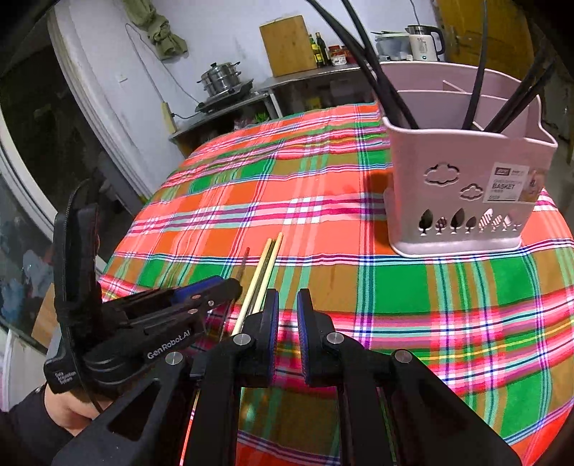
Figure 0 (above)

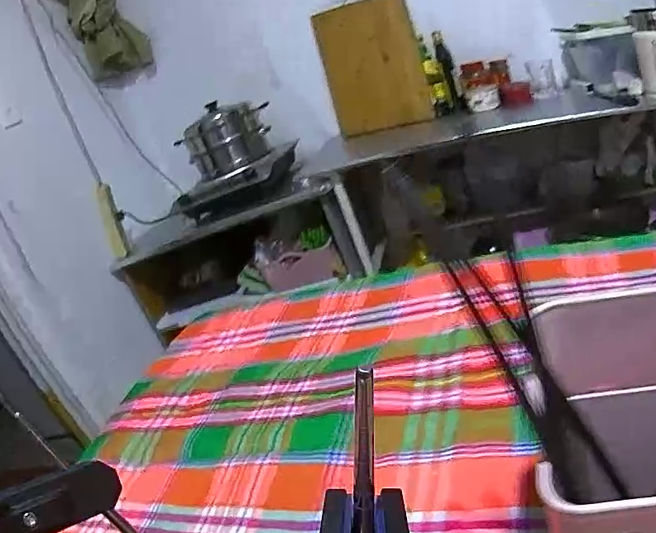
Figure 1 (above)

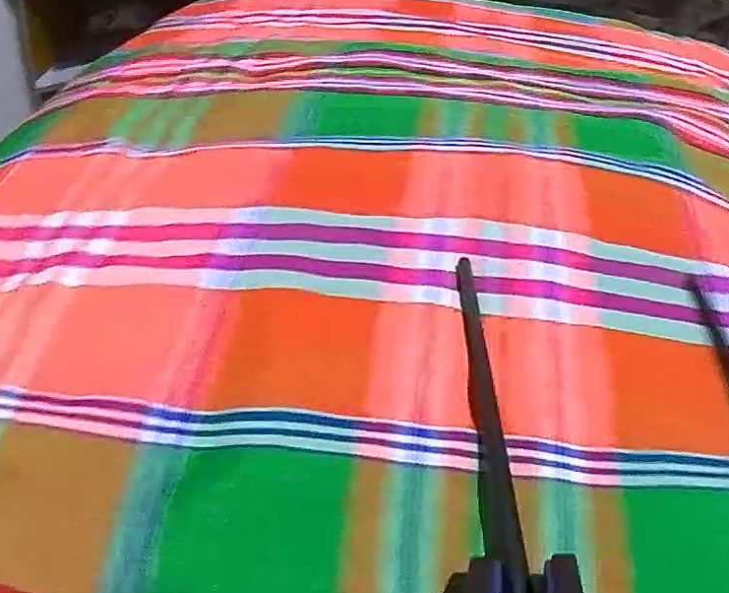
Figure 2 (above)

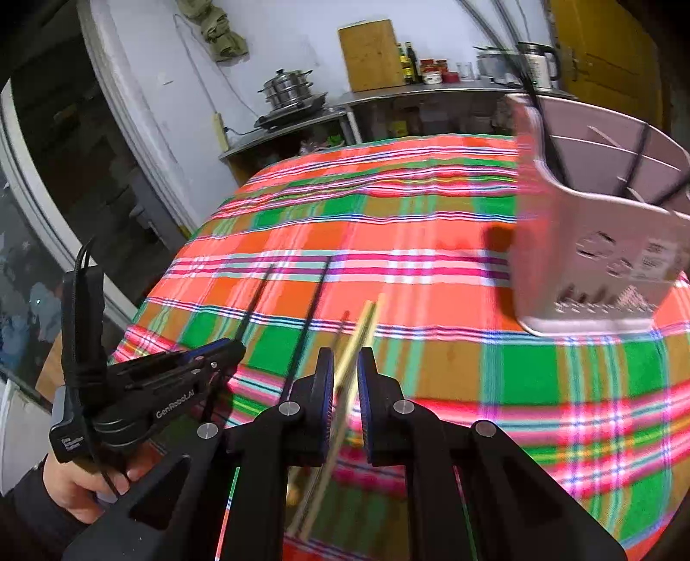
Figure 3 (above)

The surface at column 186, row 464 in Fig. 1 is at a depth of 0.421 m.
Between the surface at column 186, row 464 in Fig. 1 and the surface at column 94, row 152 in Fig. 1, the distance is 1.341 m.
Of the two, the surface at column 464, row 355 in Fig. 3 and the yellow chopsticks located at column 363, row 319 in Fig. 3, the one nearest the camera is the surface at column 464, row 355 in Fig. 3.
